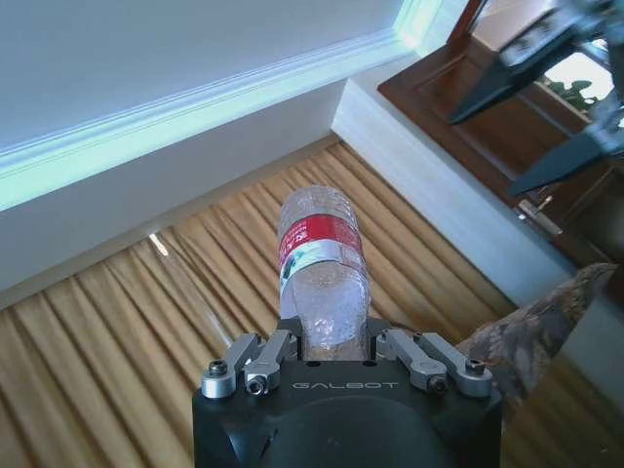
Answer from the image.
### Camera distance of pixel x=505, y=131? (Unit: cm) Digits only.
215.5

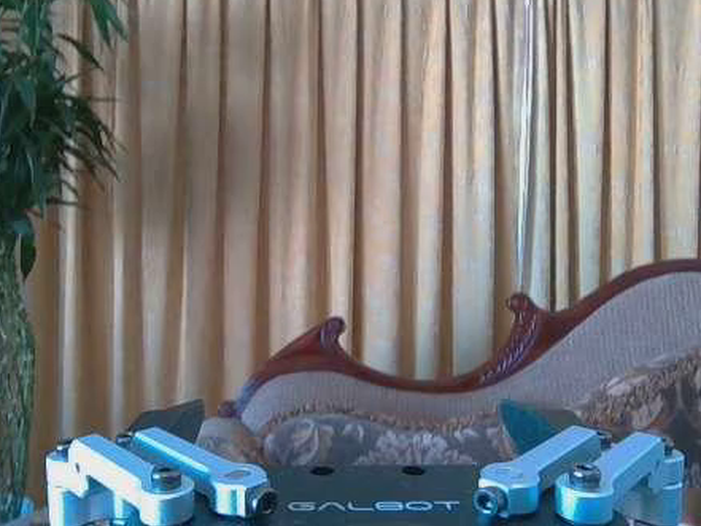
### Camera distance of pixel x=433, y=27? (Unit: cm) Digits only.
243.5

